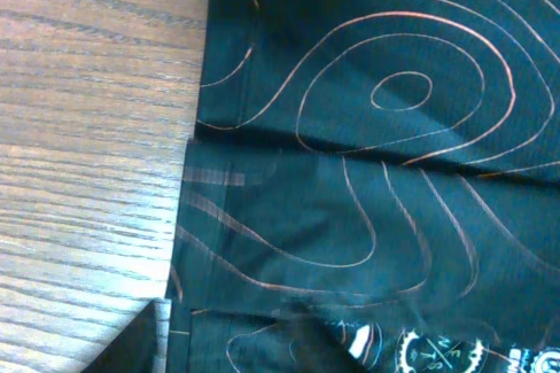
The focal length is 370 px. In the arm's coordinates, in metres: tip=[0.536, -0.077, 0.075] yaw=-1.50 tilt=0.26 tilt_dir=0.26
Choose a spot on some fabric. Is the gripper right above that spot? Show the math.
Fabric: pixel (387, 202)
Where the gripper would land: (234, 225)
Error right in the picture ~ 0.067 m
Error up in the picture ~ 0.013 m
Picture right, in the arm's axes = (cos(yaw), sin(yaw)) = (cos(-1.50), sin(-1.50)) = (0.071, -0.997)
Picture up, in the arm's axes = (-sin(yaw), cos(yaw)) = (0.997, 0.071)
Move = error right * picture right + error up * picture up = 0.067 * (0.071, -0.997) + 0.013 * (0.997, 0.071) = (0.018, -0.066) m
New position = tip + move = (0.536, -0.077) + (0.018, -0.066) = (0.554, -0.143) m
Length of the move = sqrt(0.018**2 + (-0.066)**2) = 0.068 m
Lined up (within 0.02 m)? 0.068 >= 0.02, so no
